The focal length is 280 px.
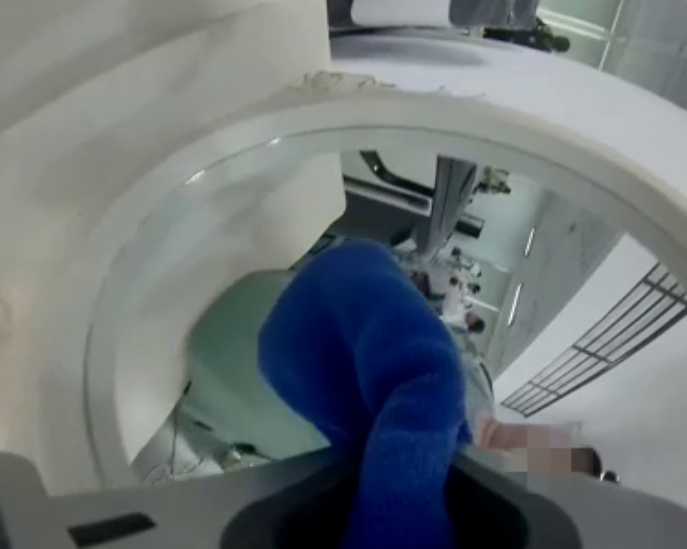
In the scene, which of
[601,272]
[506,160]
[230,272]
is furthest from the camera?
[601,272]

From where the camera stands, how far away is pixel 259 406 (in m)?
0.529

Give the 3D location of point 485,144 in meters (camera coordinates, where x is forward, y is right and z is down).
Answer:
(0.284, 0.158, -0.157)

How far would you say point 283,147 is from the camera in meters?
0.324

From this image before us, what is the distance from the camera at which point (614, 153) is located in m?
0.201

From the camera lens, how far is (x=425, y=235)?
3.204 ft

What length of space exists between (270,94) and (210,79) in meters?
0.105

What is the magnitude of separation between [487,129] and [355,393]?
12.40 inches

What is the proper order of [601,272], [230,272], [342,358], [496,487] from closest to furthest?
[496,487] < [342,358] < [230,272] < [601,272]

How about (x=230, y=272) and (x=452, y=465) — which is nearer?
(x=452, y=465)

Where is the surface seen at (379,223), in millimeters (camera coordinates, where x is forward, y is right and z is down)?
(1073, 135, -201)

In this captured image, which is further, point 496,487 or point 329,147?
point 329,147

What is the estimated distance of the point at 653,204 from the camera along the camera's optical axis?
169mm

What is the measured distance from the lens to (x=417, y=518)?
59mm

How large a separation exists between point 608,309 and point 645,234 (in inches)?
122.73

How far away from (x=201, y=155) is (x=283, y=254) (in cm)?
46.8

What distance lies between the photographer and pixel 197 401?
599 millimetres

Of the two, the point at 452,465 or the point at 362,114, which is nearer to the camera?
the point at 452,465

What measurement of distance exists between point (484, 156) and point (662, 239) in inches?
8.68

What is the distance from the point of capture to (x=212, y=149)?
0.286 m

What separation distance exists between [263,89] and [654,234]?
55.0 cm

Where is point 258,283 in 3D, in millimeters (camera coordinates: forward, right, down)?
(638, -194, 19)

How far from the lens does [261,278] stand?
0.657m
